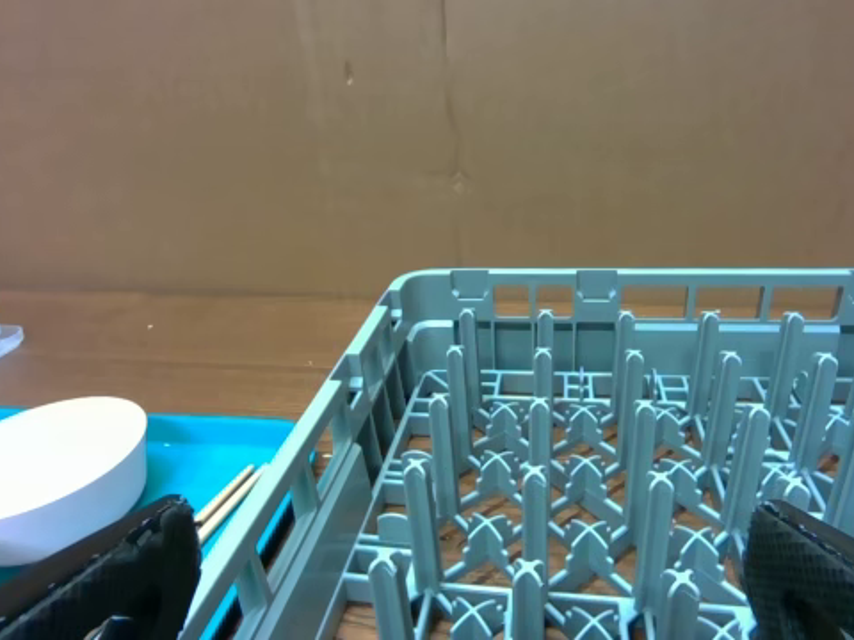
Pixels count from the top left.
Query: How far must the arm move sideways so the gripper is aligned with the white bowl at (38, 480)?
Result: To line the gripper up with the white bowl at (38, 480), it needs to move 280 mm left.
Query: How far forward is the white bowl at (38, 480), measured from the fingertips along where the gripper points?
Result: Counting only the direction the gripper points, the white bowl at (38, 480) is ahead of the jaw tips by 217 mm.
